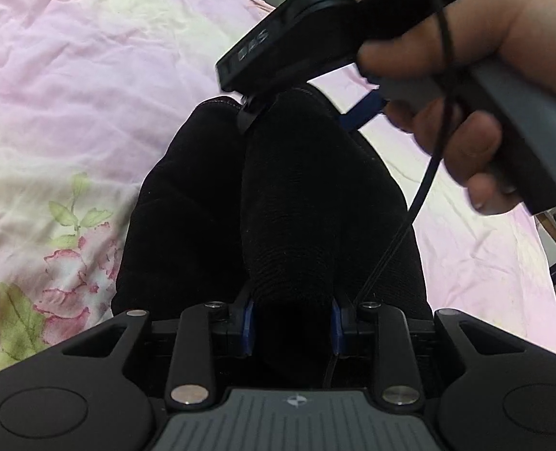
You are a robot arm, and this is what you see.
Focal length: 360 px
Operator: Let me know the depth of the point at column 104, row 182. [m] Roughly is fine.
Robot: 0.22 m
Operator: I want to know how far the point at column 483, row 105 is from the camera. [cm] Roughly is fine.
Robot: 13 cm
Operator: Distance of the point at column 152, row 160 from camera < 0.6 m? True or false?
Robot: True
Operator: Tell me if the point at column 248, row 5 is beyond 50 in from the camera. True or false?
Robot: False
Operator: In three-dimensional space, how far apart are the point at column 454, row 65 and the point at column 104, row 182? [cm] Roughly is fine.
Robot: 22 cm
